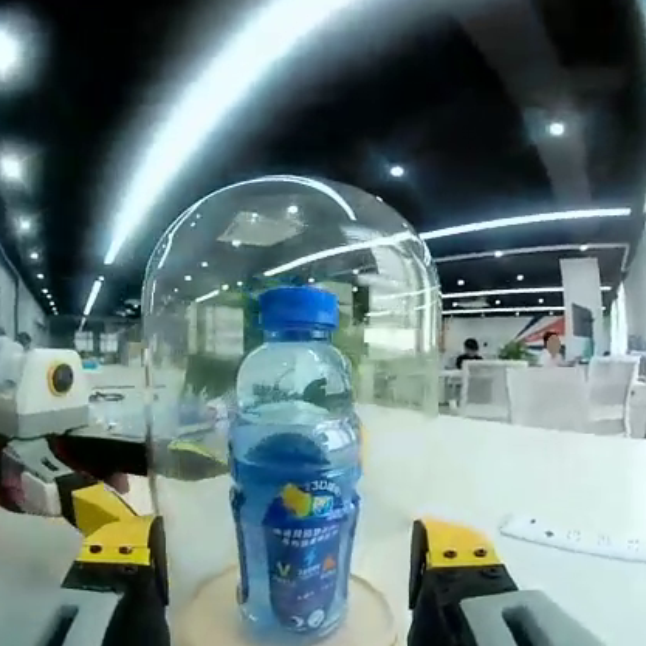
[request] what depth is the bottle at
(in mm) Just the number.
[reply] 141
[request] Determine the physical width of the cap. (in mm) Just the number.
[reply] 18
[request] How long does the cap measure from end to end in mm? Just the number.
[reply] 36
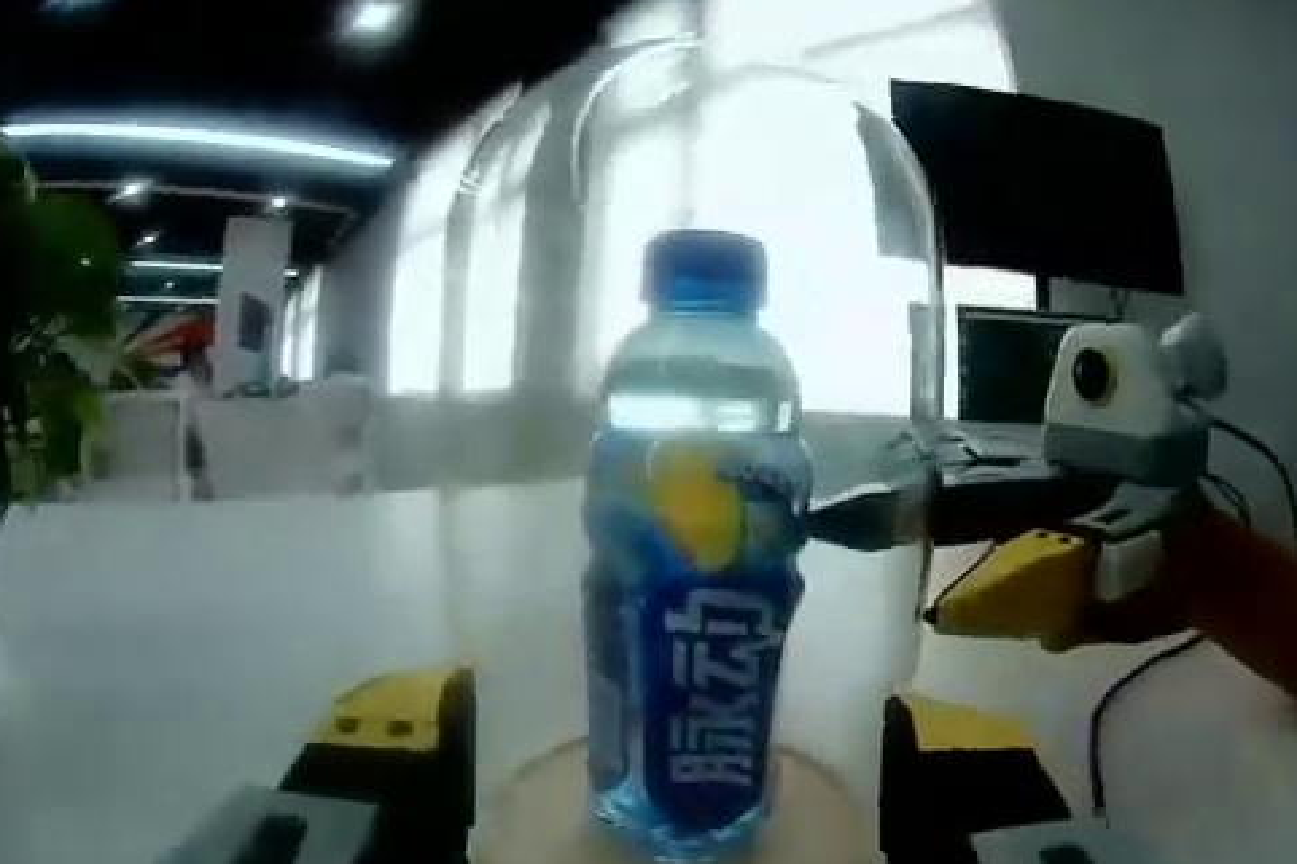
[request] what depth is the dark monitor located at (x=1056, y=192) at
(in mm) Just the number.
[reply] 846
[request] Determine the physical width of the blue Mizone bottle. (in mm) Just the number.
[reply] 57
[request] How long does the blue cap measure from end to end in mm? Just the number.
[reply] 34
